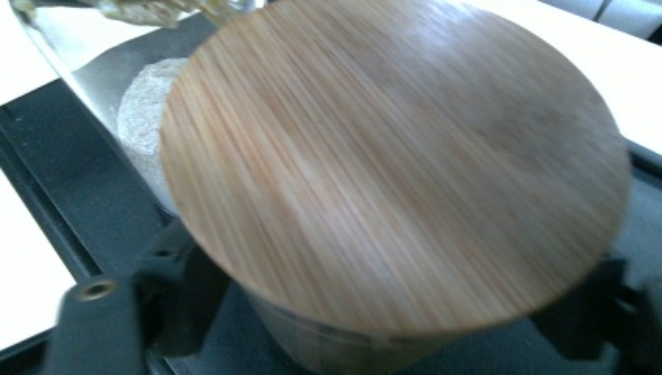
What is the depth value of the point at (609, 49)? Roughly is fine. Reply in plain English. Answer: The camera is separated from the point at (609, 49) by 0.22 meters.
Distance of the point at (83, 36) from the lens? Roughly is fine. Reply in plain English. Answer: In camera coordinates, the point at (83, 36) has a depth of 0.07 meters.
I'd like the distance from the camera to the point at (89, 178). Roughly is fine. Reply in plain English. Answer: The point at (89, 178) sits 0.14 meters from the camera.
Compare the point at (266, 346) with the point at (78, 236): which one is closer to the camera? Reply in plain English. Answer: From the camera's viewpoint, the closer of the point at (266, 346) and the point at (78, 236) is the point at (266, 346).
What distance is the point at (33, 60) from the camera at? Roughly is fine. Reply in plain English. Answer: The scene depth at the point at (33, 60) is 0.21 meters.
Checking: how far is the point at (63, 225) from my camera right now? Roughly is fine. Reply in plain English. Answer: Measured from the camera, the point at (63, 225) is 0.13 meters away.
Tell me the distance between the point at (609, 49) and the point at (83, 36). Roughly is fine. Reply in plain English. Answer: The real-world distance between the point at (609, 49) and the point at (83, 36) is approximately 0.28 meters.
